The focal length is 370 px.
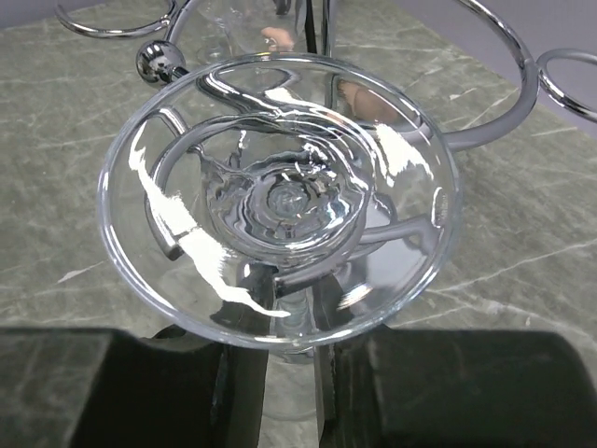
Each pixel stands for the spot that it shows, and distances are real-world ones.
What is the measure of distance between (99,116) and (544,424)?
0.544 m

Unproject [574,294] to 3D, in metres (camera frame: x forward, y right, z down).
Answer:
(0.335, 0.248, 0.067)

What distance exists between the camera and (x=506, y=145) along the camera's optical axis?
0.441m

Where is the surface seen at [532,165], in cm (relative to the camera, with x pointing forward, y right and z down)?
(42.2, 26.4, -6.5)

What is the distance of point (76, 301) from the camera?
12.99 inches

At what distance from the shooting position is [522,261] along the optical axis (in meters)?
0.353

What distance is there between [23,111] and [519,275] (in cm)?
61.6

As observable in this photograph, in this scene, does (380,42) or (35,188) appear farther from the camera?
(380,42)

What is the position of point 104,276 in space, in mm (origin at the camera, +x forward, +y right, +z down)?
(344, -190, 52)

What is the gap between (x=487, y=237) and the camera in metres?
0.368

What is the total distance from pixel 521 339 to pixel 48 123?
22.21 inches

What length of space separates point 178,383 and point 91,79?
0.584 meters

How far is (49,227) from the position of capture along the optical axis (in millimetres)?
374

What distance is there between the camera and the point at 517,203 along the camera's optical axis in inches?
15.43

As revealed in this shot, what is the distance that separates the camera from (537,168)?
16.52 inches

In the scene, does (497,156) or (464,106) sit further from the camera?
(464,106)

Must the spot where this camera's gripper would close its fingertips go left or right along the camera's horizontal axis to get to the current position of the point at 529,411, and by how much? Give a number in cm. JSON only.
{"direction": "right", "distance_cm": 2.3}

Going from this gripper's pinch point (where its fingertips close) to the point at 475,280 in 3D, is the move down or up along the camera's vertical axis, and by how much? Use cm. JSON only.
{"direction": "down", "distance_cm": 3.6}

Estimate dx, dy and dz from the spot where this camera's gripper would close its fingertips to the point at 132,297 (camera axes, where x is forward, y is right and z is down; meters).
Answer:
(0.184, -0.152, 0.050)

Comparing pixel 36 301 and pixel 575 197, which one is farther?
pixel 575 197

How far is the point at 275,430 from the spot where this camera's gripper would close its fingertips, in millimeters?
187

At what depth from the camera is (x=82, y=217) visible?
0.380 m

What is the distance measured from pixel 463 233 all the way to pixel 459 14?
364mm

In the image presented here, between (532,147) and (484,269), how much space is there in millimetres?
193

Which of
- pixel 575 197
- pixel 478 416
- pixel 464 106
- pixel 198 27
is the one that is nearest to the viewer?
pixel 478 416

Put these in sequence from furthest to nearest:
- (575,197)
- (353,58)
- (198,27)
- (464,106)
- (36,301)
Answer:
(198,27) → (353,58) → (464,106) → (575,197) → (36,301)

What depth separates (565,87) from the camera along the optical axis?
45.5 centimetres
